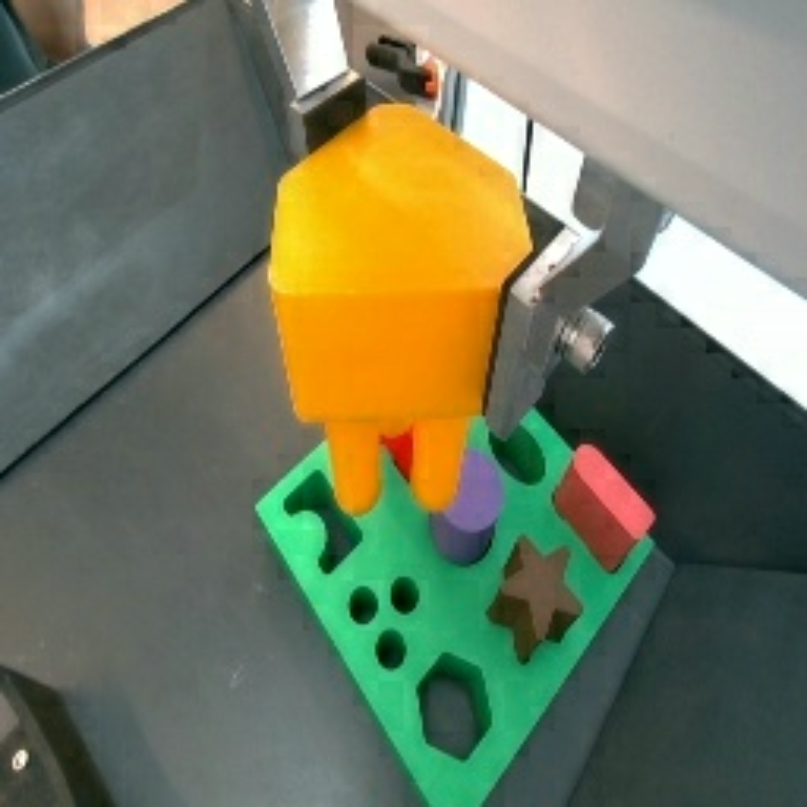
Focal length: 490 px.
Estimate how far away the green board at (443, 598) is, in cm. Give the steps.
Physical size: about 19.0 cm
Opposite edges: (344, 657), (567, 526)
Size in the image = sqrt((567 - 344)^2 + (657 - 526)^2) = 259 px
Distance from the camera = focal length * physical size / size in the image = 490 * 19.0 / 259 = 35.9 cm
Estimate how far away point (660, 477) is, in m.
0.42
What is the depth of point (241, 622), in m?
0.41
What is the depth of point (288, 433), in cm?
48.4
